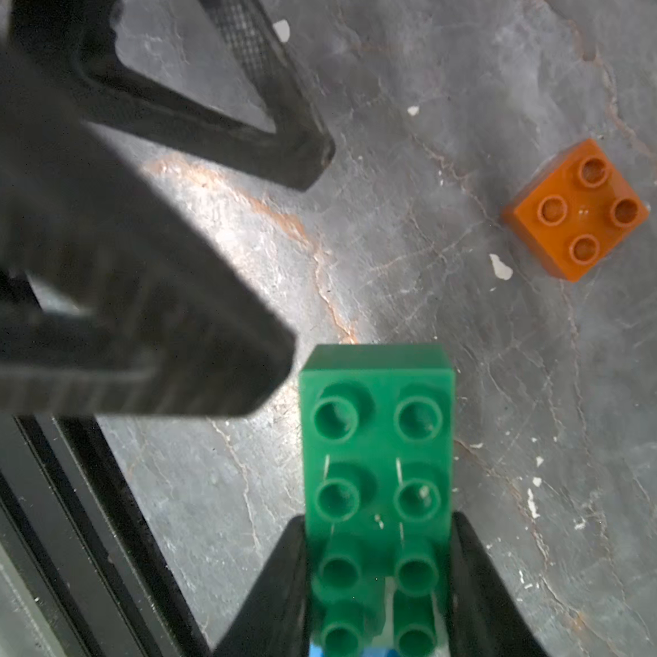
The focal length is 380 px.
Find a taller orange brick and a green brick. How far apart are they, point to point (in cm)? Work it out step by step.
Taller orange brick: pixel (576, 210), depth ≈ 12.6 cm
Green brick: pixel (377, 392), depth ≈ 7.7 cm
Offset in the image plane ≈ 8.1 cm
Depth offset = 12.6 - 7.7 = 4.9 cm
Total distance = √(offset in the image plane² + depth offset²) = √(8.1² + 4.9²) = 9.5 cm
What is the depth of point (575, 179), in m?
0.12
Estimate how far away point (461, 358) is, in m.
0.16
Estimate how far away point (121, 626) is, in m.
0.19
